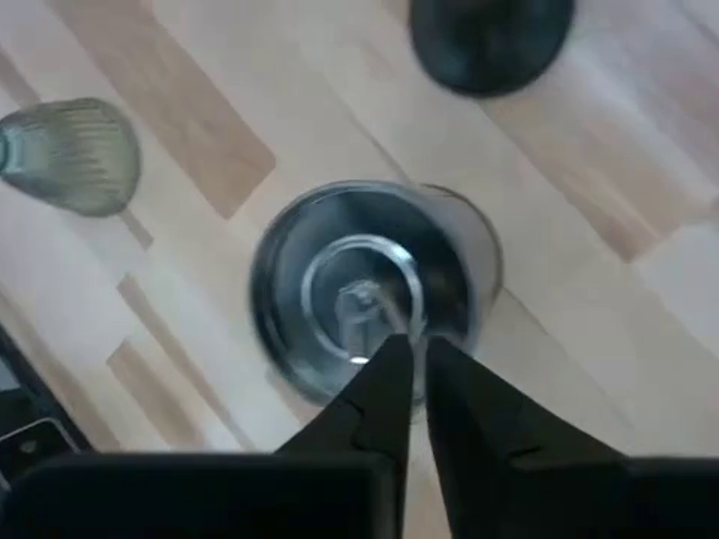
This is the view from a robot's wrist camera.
Operator: Find the distance between point (683,273) and point (237,51).
A: 6.0 centimeters B: 3.1 centimeters C: 22.7 centimeters D: 11.7 centimeters
Robot: C: 22.7 centimeters
Operator: When you look at this picture and think about how far things are from the camera, which would you say is nearer, point (544,231) or point (59,437)?
A: point (59,437) B: point (544,231)
Robot: B: point (544,231)
Operator: please estimate depth for point (183,282)
A: 27.6 centimeters B: 46.8 centimeters C: 79.4 centimeters D: 16.3 centimeters
Robot: A: 27.6 centimeters
Operator: Determine the distance from point (47,168) to point (183,282).
A: 8.8 centimeters B: 5.3 centimeters
Robot: A: 8.8 centimeters
Operator: Tell me the distance between the camera and point (683,273).
A: 27.3 centimeters B: 19.0 centimeters C: 39.2 centimeters D: 13.2 centimeters
Robot: B: 19.0 centimeters
